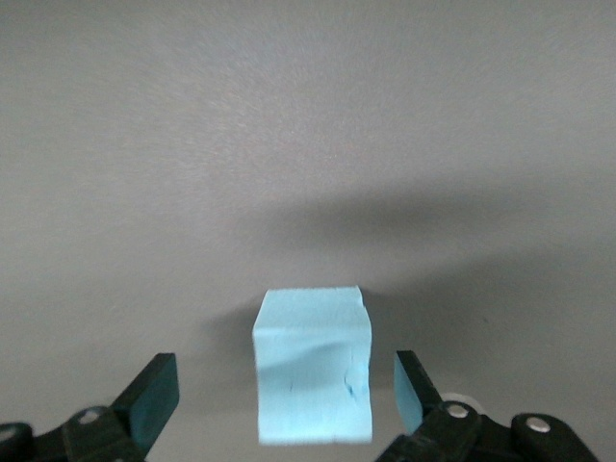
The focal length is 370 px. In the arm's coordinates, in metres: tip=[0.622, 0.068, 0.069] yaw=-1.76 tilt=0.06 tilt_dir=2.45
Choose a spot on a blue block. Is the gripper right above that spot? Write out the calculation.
Blue block: at (311, 332)
Going straight down, the gripper lands at: (290, 361)
Gap right in the image: about 0.010 m
Gap up in the image: about 0.013 m
Image right, in the arm's axes = (cos(yaw), sin(yaw)) = (cos(-1.76), sin(-1.76)) = (-0.188, -0.982)
Image up, in the arm's axes = (-sin(yaw), cos(yaw)) = (0.982, -0.188)
Move = gap right * image right + gap up * image up = 0.010 * (-0.188, -0.982) + 0.013 * (0.982, -0.188) = (0.011, -0.012) m
Target = tip + move = (0.622, 0.068) + (0.011, -0.012) = (0.633, 0.056) m
Length of the move = sqrt(0.011^2 + (-0.012)^2) = 0.016 m
Lined up (within 0.02 m)? 0.016 < 0.02, so yes
